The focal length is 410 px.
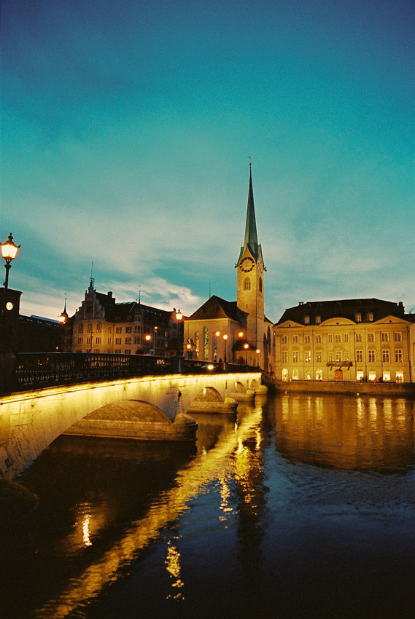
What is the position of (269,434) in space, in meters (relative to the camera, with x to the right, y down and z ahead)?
(4.84, 9.77, 31.78)

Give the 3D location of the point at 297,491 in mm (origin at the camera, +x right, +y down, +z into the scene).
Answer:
(3758, 7654, 17047)

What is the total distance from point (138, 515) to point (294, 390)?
6132 cm

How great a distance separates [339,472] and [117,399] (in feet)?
38.0

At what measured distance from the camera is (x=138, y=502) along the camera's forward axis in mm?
15773

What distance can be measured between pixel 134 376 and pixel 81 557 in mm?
9779

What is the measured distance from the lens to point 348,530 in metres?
13.1

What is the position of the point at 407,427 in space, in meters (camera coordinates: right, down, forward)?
(17.02, 10.09, 34.66)

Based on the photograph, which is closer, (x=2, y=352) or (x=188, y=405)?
(x=2, y=352)

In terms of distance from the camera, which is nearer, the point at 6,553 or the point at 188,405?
the point at 6,553

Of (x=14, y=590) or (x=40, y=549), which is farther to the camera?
(x=40, y=549)

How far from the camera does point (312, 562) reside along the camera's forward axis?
11.0 m

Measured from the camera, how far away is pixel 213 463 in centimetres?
2225

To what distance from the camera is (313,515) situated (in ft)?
47.2

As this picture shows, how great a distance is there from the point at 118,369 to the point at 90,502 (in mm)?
6148

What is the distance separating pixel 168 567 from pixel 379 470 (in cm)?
1416

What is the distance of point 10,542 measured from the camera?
38.9ft

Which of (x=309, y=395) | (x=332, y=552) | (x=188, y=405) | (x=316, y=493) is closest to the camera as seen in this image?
(x=332, y=552)

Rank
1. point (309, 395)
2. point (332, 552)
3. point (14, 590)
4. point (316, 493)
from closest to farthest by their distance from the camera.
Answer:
point (14, 590), point (332, 552), point (316, 493), point (309, 395)

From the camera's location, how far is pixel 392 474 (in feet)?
65.3

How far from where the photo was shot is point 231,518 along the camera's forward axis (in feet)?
46.0

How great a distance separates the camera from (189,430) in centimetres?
2642

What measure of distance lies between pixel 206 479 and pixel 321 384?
56.3 m
